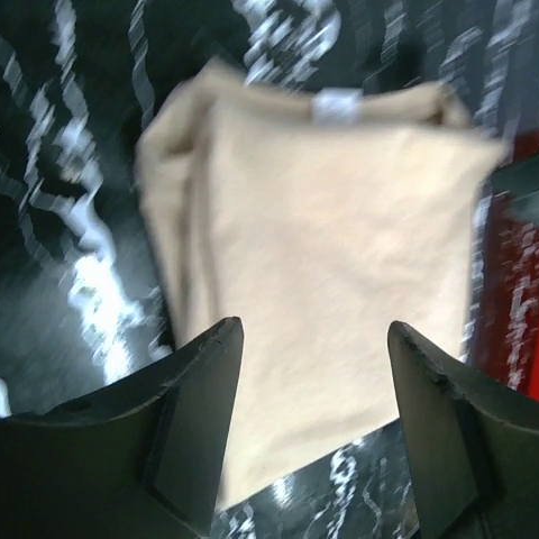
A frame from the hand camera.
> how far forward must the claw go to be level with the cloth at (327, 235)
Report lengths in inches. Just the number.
3.6
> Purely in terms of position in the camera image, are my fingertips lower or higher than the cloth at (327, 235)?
lower
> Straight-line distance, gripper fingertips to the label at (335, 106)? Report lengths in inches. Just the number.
5.6
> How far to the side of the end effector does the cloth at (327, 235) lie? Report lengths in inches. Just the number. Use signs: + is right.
0.2
